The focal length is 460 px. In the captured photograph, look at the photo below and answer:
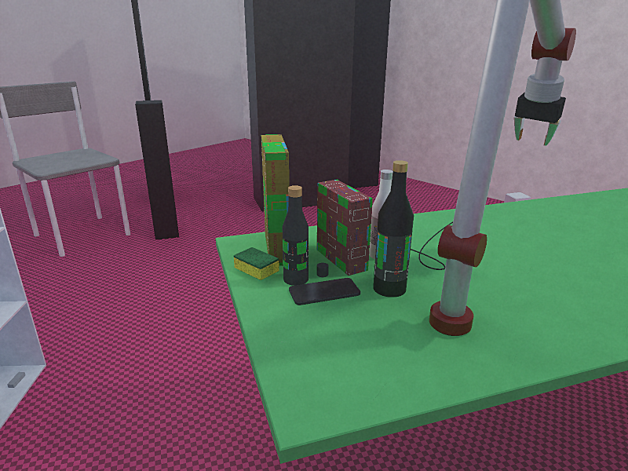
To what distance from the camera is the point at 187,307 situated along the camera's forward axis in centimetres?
206.7

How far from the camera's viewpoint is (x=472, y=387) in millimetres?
780

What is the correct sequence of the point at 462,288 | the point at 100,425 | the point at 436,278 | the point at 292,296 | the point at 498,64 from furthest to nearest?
the point at 100,425 > the point at 436,278 > the point at 292,296 > the point at 462,288 > the point at 498,64

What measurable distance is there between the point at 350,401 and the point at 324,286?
0.348 meters

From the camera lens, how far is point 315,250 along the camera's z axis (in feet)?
4.108

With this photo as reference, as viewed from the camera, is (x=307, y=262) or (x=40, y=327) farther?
(x=40, y=327)

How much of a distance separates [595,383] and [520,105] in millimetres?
1141

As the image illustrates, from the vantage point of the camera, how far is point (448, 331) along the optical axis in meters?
0.903

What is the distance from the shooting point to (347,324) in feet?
3.088

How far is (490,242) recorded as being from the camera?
1.301 metres

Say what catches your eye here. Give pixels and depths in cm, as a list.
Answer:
- phone (323, 291): 104.1 cm
- sponge (256, 263): 110.3 cm
- bottle (394, 237): 97.6 cm

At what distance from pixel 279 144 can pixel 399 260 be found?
15.84 inches

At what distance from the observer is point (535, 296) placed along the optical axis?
1045mm

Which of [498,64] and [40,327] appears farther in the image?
[40,327]

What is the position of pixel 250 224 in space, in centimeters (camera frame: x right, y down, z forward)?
(-40.3, -7.3, 293.5)

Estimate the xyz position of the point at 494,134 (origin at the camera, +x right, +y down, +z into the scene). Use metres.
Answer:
(0.308, -0.172, 0.783)

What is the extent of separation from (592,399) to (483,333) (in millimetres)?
970

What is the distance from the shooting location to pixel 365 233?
1.098 metres
